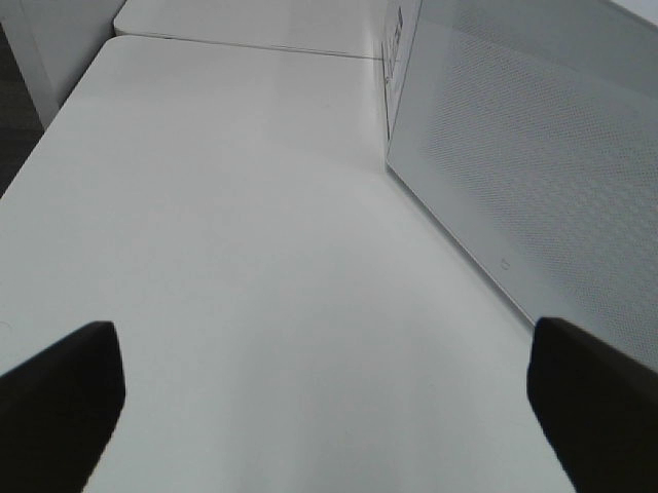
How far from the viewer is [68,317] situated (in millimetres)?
387

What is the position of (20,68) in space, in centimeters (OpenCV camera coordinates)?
(-33.4, -17.0, 55.8)

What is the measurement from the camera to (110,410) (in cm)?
11.4

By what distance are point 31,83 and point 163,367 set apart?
394 millimetres

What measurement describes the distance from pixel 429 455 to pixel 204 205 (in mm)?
289

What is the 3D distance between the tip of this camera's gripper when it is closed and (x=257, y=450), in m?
0.24

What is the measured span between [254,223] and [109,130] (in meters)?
0.21

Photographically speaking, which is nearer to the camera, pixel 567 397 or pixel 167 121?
pixel 567 397

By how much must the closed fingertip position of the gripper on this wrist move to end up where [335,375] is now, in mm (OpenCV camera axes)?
(6, 78, 249)

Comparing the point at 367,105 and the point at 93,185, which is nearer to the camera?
the point at 93,185

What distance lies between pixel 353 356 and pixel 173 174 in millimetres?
262

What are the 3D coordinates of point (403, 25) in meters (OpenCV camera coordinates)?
(0.077, -0.199, 0.510)

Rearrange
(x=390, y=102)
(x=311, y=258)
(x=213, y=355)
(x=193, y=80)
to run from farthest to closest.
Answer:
1. (x=193, y=80)
2. (x=390, y=102)
3. (x=311, y=258)
4. (x=213, y=355)

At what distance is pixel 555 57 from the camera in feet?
1.05

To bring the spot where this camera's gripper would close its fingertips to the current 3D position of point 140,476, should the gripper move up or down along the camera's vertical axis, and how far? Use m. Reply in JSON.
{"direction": "down", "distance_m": 0.123}

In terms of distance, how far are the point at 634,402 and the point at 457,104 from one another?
1.164 ft

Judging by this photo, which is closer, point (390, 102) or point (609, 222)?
point (609, 222)

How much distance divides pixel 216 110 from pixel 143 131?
86 mm

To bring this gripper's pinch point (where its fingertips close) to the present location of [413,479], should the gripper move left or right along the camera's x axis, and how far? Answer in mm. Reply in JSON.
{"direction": "right", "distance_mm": 55}

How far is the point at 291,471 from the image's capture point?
322 millimetres

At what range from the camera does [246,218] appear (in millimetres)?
475

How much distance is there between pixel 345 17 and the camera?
0.77 meters

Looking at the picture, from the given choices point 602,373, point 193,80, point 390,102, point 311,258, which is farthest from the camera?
point 193,80

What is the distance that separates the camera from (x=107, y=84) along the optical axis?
1.996 ft

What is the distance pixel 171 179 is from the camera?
0.50 metres

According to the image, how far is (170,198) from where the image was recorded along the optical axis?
0.48 m

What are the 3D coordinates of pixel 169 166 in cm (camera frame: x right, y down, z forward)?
(-16.0, -5.8, 51.7)
